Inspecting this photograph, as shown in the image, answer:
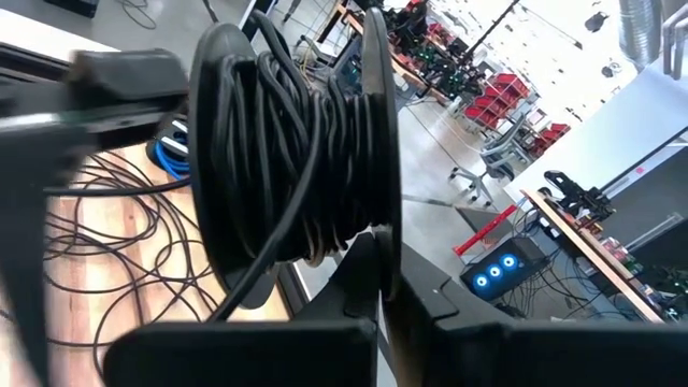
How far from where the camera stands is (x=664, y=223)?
12.928 ft

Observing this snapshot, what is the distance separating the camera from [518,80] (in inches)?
185.09

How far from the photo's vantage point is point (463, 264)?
273.5cm

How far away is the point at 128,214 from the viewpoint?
0.354 m

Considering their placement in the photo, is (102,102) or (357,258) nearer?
(357,258)

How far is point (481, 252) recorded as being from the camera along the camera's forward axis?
117.77 inches

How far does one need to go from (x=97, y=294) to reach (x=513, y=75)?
5.373m

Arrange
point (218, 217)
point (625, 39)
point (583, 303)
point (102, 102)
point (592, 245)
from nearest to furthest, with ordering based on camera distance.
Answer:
point (218, 217)
point (102, 102)
point (592, 245)
point (583, 303)
point (625, 39)

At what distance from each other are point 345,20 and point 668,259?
4.436 m

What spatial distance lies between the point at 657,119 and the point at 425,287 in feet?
16.985

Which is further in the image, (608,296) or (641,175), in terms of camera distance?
(641,175)

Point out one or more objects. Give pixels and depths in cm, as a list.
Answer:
- black spool (286, 161): 9.5 cm

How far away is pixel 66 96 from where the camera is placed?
0.399 ft

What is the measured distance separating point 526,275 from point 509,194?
217.7cm

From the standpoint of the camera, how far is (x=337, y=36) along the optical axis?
148.37 inches

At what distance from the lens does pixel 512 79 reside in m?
4.724

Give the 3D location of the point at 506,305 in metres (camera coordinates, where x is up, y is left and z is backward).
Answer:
(-0.881, -1.251, -2.624)

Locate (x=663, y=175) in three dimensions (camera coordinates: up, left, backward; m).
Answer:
(0.168, -3.726, -3.974)
